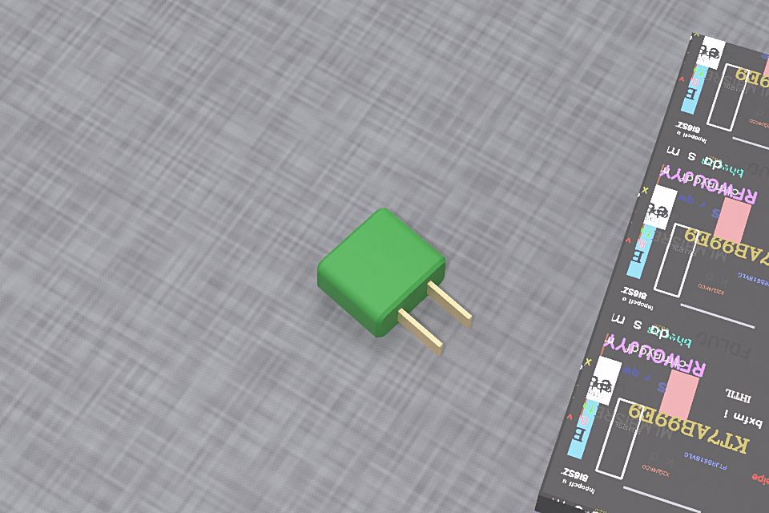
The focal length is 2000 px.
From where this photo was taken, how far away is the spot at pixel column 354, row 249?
59.6 centimetres.
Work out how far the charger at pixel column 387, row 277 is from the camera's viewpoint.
The depth is 59.2 centimetres.
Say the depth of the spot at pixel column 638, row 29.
Depth: 65.4 centimetres.
